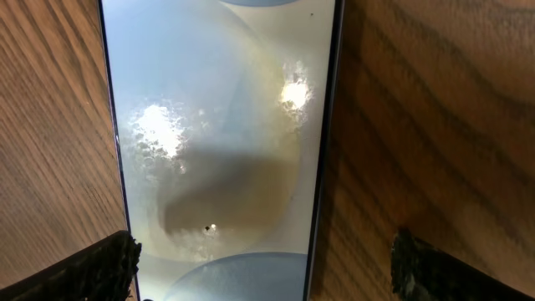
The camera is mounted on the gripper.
To aim the arm at the phone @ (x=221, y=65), jog it 1.3 centimetres to the left and 5.9 centimetres up.
Measured along the approach axis, the fingertips are short of the phone by 1.4 centimetres.
